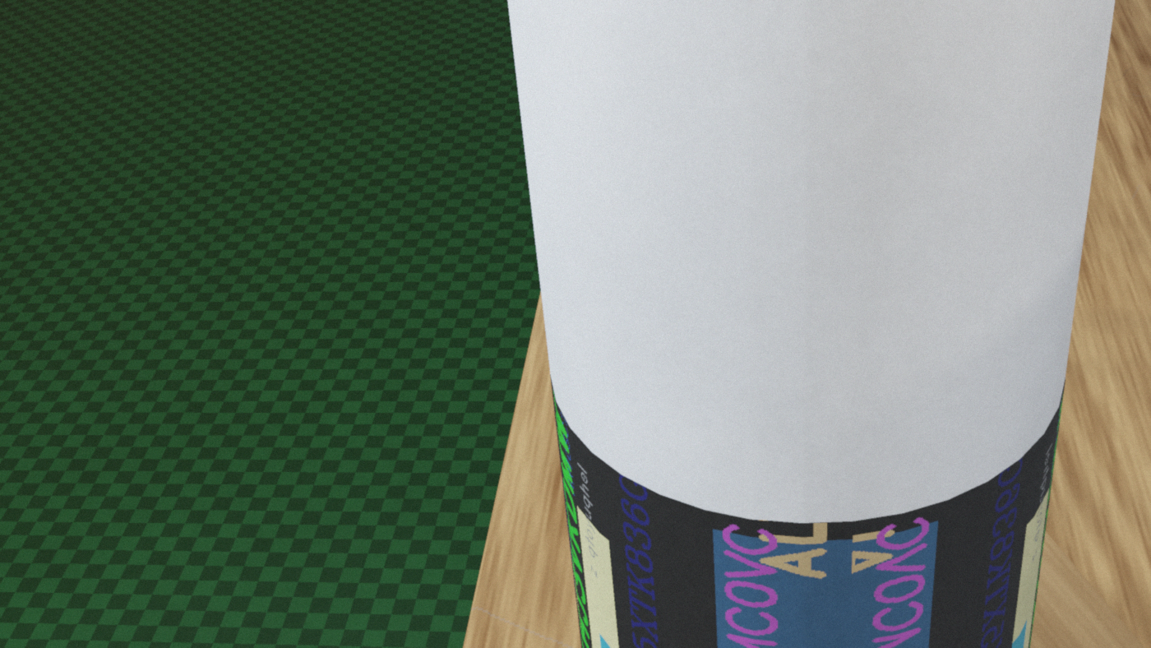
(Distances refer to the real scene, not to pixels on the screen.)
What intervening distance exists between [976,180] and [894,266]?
0.015 meters

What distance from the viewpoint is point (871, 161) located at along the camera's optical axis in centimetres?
19.0

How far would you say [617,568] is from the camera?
253mm

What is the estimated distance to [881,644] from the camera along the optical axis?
24.1 centimetres

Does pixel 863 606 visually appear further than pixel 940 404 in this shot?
Yes

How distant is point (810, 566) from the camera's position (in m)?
0.231

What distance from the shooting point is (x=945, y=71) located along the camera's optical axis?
185 mm

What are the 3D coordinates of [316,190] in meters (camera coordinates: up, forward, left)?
(0.198, 2.215, 0.383)

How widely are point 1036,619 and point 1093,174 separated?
29.2 cm

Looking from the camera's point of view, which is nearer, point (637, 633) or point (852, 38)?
point (852, 38)

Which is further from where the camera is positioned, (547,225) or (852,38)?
(547,225)

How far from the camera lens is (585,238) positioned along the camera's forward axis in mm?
216

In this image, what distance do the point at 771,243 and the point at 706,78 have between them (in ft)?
0.081

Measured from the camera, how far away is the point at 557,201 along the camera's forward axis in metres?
0.220

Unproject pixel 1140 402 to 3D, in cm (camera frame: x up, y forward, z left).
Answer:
(-2.5, 48.3, -18.2)

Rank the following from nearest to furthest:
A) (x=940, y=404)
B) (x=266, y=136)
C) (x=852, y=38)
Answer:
1. (x=852, y=38)
2. (x=940, y=404)
3. (x=266, y=136)

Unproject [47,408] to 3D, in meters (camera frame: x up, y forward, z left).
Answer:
(-0.103, 1.823, 0.644)

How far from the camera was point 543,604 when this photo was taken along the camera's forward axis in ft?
1.414

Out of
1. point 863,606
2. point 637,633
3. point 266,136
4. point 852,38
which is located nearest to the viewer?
point 852,38

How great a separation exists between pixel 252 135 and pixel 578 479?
2212mm

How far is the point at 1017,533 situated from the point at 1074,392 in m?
0.262

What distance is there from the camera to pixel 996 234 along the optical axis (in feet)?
0.666

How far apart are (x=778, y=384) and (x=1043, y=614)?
0.596 feet
